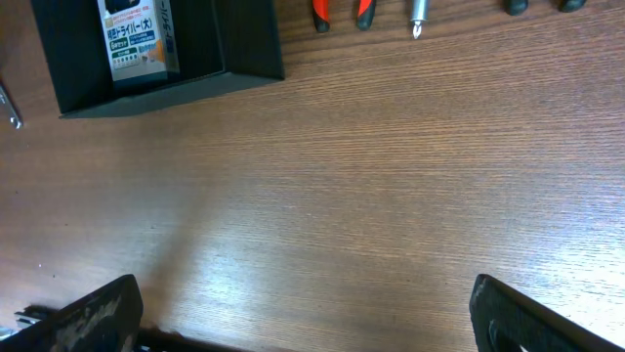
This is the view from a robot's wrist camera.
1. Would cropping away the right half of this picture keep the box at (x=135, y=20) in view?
yes
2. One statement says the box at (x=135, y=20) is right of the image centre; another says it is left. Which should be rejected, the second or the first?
the first
